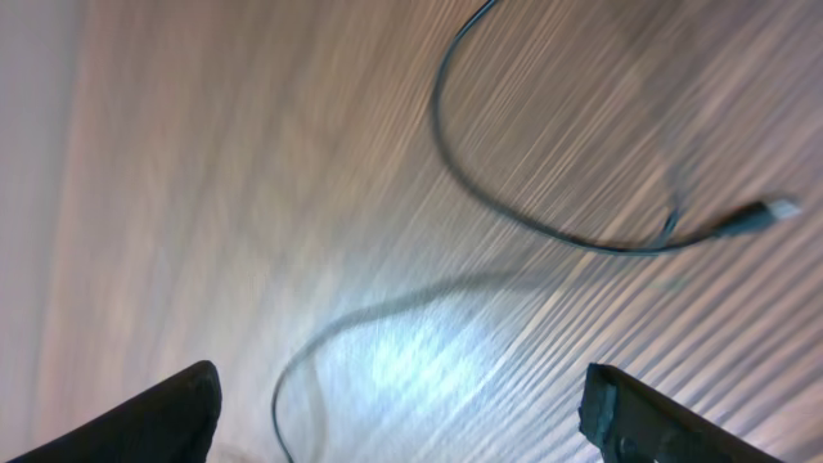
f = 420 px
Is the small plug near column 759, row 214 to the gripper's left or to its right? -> right
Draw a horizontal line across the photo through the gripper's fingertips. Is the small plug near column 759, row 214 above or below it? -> above
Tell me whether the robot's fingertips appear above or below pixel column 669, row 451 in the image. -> above
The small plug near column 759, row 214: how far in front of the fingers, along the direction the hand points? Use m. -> 0.096
